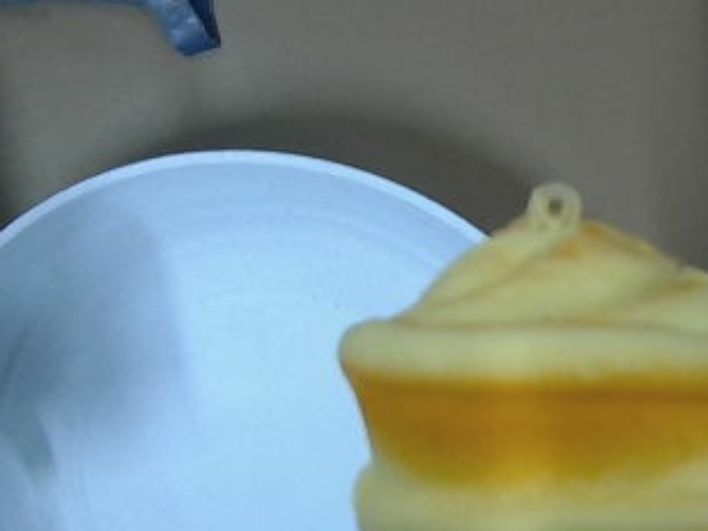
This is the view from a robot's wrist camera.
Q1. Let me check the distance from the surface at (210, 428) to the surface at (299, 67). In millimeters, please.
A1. About 106 millimetres.

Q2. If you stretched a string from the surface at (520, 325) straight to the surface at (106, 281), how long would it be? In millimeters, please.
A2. roughly 192 millimetres

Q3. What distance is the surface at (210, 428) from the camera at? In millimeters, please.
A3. 313 millimetres.

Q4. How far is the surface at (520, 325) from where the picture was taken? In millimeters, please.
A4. 126 millimetres.

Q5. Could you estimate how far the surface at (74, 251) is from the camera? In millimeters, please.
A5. I'd estimate 289 millimetres.

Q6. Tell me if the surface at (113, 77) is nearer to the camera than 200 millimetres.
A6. No.

